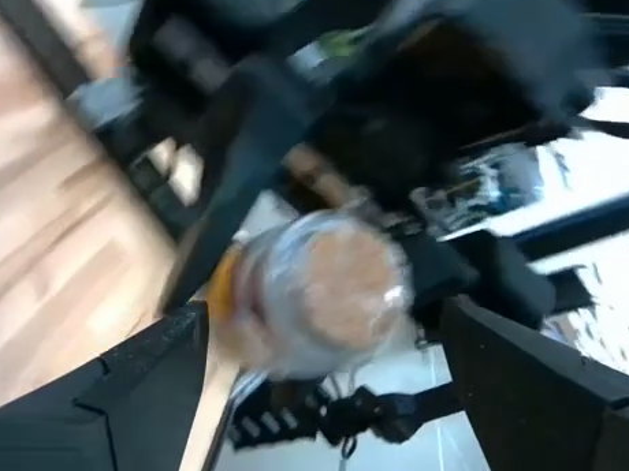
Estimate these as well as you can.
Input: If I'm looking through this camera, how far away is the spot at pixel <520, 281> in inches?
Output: 6.8
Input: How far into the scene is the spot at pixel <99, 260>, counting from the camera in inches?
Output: 19.9
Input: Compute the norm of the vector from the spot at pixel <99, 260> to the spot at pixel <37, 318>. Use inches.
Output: 4.2
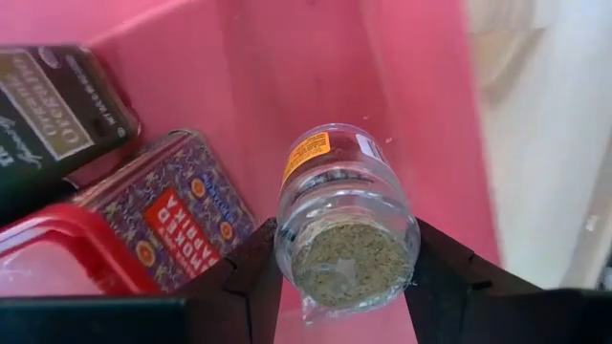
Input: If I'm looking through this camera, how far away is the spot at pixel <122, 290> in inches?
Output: 3.3
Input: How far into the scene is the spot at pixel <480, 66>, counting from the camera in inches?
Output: 5.1
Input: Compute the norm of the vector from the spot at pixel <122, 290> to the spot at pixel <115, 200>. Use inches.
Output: 1.0
